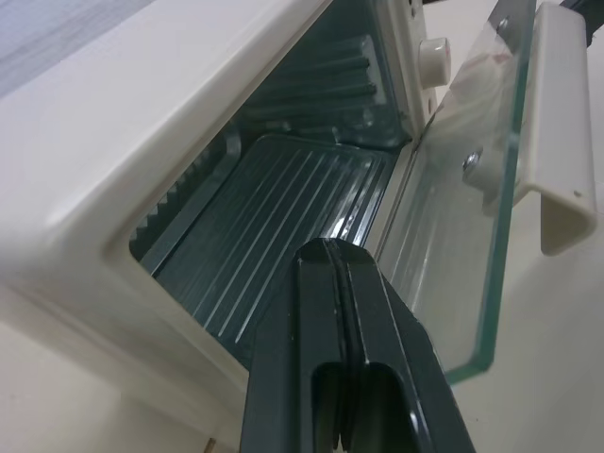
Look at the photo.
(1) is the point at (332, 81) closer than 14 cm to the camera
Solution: no
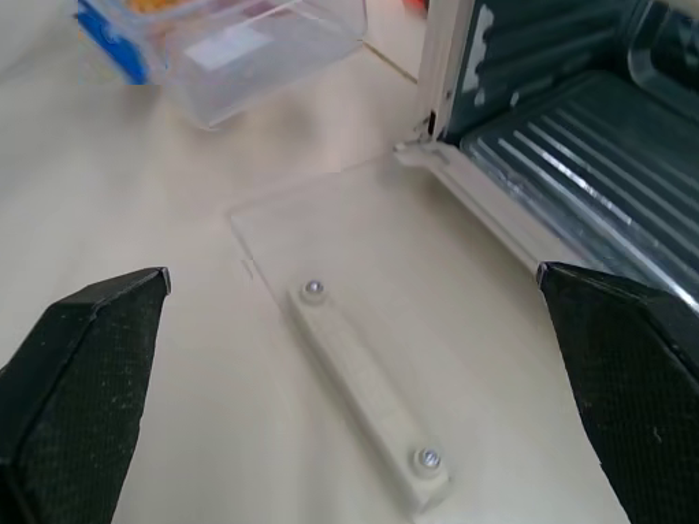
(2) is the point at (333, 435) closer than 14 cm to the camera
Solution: no
